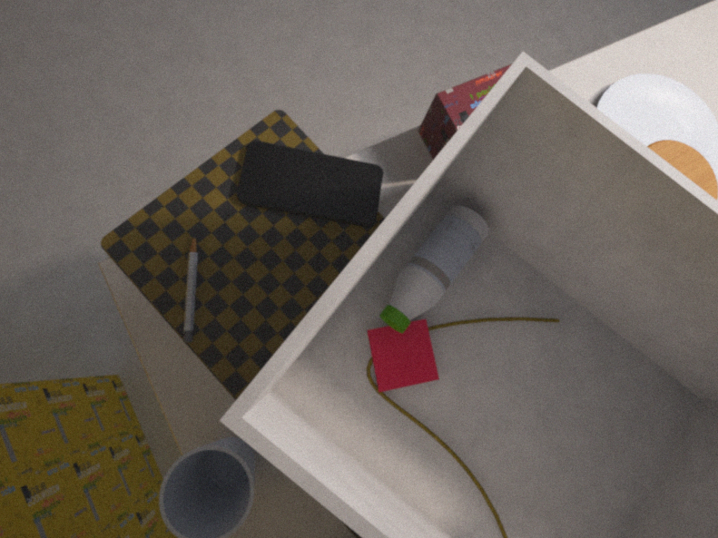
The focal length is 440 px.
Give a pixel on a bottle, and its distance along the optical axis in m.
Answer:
(435,266), 0.435 m

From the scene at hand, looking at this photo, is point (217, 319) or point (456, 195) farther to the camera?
point (456, 195)

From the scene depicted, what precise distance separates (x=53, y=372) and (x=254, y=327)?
1034 mm

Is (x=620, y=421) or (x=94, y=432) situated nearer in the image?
(x=620, y=421)

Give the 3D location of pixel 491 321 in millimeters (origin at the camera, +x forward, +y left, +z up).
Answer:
(482, -146, -58)

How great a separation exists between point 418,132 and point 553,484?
416 mm

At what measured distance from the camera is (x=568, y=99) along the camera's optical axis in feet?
0.96

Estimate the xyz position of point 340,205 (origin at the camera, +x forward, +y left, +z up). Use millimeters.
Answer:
(482, 20, 70)

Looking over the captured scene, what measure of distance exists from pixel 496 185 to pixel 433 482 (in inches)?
11.90

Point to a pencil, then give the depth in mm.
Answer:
[191, 292], 444 mm

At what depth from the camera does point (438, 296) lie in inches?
17.31

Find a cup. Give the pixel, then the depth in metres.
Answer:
(209, 491), 0.397 metres

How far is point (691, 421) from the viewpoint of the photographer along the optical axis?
19.02 inches

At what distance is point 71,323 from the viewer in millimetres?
1201

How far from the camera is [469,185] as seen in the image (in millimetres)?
453

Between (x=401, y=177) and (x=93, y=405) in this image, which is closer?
(x=401, y=177)

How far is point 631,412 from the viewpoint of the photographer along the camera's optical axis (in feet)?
1.58

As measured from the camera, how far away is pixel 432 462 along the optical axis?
1.458 feet

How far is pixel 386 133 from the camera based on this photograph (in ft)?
4.70

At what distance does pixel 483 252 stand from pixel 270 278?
0.788 ft
